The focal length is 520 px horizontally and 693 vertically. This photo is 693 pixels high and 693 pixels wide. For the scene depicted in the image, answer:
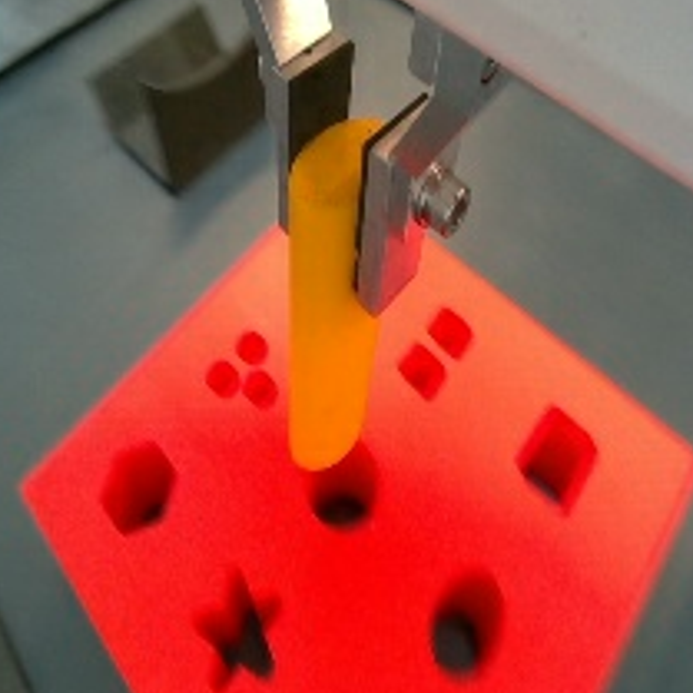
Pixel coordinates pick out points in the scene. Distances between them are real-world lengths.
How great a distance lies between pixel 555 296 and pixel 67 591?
0.325m

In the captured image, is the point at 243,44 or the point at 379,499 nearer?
the point at 379,499

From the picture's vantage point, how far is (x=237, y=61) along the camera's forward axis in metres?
0.386

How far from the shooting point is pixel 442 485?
0.241m

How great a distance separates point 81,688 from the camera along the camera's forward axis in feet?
0.794

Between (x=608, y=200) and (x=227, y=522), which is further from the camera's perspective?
(x=608, y=200)

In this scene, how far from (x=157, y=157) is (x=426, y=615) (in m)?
0.332

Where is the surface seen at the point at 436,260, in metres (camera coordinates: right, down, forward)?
(0.051, -0.037, 0.302)

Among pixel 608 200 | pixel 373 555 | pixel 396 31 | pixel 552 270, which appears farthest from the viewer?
pixel 396 31

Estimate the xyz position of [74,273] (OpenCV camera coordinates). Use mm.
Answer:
(-196, -40, 361)

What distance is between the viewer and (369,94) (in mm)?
456

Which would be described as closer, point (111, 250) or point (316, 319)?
point (316, 319)

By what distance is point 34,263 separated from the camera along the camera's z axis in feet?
1.199

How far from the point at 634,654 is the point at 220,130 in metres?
0.369

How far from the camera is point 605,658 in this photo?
21.0cm

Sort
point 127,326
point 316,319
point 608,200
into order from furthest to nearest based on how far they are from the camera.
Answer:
1. point 608,200
2. point 127,326
3. point 316,319

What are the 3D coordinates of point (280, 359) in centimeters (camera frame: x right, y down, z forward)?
(-3.5, 0.5, 27.0)

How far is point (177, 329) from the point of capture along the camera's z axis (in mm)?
277

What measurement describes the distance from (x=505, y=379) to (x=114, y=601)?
199 millimetres

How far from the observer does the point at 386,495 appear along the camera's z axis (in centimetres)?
23.8

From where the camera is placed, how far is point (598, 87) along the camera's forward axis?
0.210ft

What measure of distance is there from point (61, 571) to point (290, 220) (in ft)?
0.734

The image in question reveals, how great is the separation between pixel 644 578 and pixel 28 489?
27.7 centimetres
